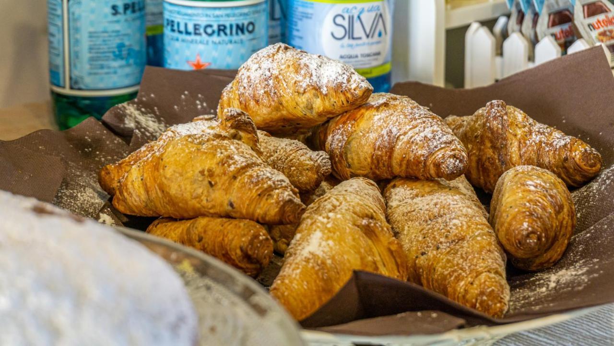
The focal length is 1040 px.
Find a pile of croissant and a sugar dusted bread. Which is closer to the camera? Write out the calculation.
Pile of croissant: at (350, 206), depth: about 74.5 cm
Sugar dusted bread: at (519, 146), depth: about 87.4 cm
Depths: 74.5 < 87.4
Closer: pile of croissant
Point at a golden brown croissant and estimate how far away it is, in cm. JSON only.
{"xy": [207, 183], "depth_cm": 75.8}
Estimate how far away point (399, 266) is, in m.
0.723
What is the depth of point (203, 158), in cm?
76.4
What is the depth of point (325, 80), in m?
0.844
